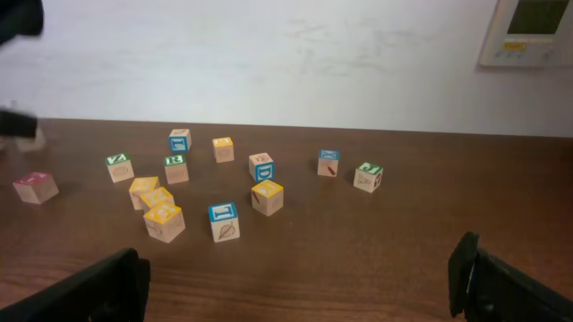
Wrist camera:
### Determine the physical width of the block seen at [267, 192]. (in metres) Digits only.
0.040

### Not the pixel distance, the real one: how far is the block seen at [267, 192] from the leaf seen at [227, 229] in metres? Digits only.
0.067

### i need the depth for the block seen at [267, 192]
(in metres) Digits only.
0.364

